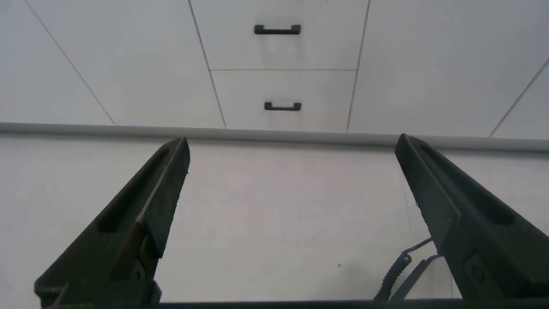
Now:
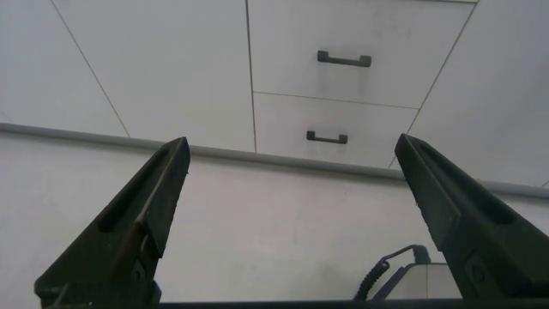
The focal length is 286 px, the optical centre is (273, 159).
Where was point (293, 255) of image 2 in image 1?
[261, 216]
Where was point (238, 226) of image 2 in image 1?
[212, 194]
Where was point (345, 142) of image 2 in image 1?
[299, 108]
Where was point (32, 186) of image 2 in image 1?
[35, 175]
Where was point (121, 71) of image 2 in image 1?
[96, 63]
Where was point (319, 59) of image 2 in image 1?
[256, 32]
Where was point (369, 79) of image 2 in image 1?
[305, 46]
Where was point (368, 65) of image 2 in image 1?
[298, 33]
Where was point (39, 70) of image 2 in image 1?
[29, 69]
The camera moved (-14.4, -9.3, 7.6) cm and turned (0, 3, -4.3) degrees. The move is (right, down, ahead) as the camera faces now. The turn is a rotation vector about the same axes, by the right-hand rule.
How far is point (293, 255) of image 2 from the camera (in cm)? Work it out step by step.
Match in image 1: (261, 216)
Lens distortion: small
Corrected for the turn = (261, 216) rotated by (0, -3, 4.3) degrees = (242, 215)
Parallax in x = 242 - 293 = -51 px
Pixels from centre = 242 - 273 = -31 px
Depth = (focal length · move right - pixels from centre · move ahead) / parallax = (286 · (-14.4) - (-31) · 7.6) / (-51) = (-4118.4 - (-235.6)) / (-51) = -3882.8 / (-51) = 76.1 cm
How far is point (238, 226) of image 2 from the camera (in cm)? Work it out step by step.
Match in image 1: (212, 194)
Lens distortion: small
Corrected for the turn = (212, 194) rotated by (0, -3, 4.3) degrees = (194, 189)
Parallax in x = 194 - 238 = -44 px
Pixels from centre = 194 - 273 = -79 px
Depth = (focal length · move right - pixels from centre · move ahead) / parallax = (286 · (-14.4) - (-79) · 7.6) / (-44) = (-4118.4 - (-600.4)) / (-44) = -3518 / (-44) = 80.0 cm
